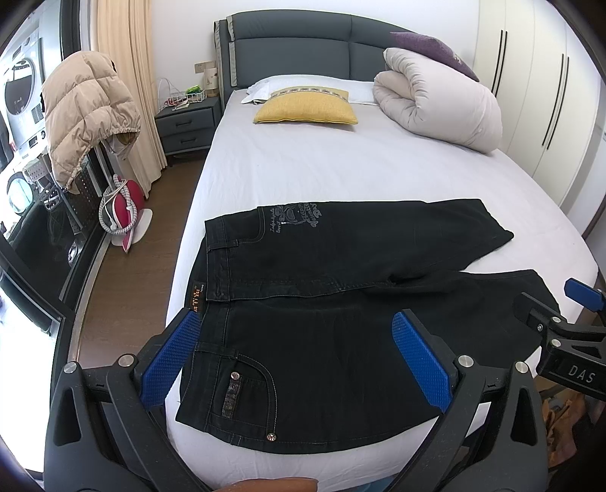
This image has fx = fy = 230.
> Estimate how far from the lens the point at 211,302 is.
0.41 m.
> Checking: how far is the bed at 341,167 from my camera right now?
0.74 m.
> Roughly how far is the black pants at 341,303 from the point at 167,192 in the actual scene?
1.93 m.
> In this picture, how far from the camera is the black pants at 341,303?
0.41 m.
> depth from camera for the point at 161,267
1.30 m.
